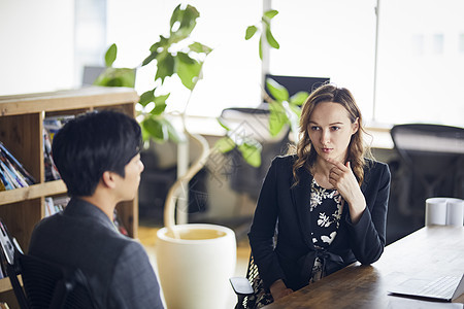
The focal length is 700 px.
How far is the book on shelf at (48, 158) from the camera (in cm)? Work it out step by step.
Edge pixels: (44, 126), (48, 181)
Physical span ≈ 23.7 cm
Span in the image = √((48 - 44)² + (181 - 126)²) = 55 px
Depth = focal length × physical span / span in the image = 700 × 23.7 / 55 = 301.6 cm
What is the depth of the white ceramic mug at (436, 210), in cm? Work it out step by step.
Edge pixels: (435, 197), (435, 225)
Physical span ≈ 11.3 cm
Span in the image = 225 - 197 = 28 px
Depth = focal length × physical span / span in the image = 700 × 11.3 / 28 = 282.5 cm
